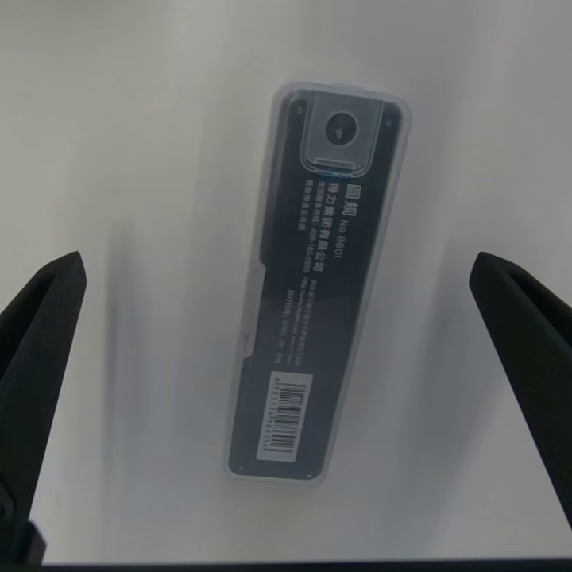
The case has a width of 34 millimeters.
